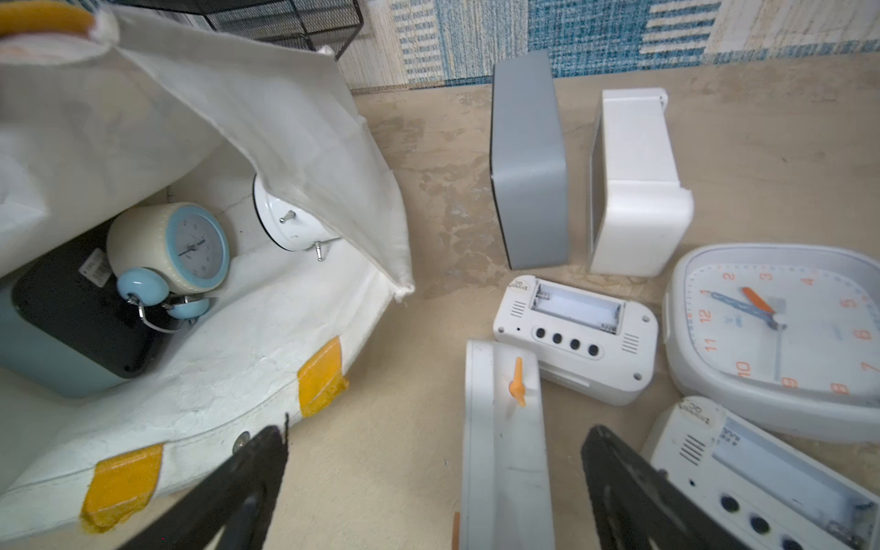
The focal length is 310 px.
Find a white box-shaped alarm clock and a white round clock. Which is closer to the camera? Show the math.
White box-shaped alarm clock: at (640, 209), depth ≈ 18.4 cm
White round clock: at (771, 314), depth ≈ 16.4 cm
Compare the depths: 16.4 < 18.4
Answer: white round clock
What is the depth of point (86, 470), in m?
0.20
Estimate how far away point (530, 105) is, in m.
0.20
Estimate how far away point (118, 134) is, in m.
0.21
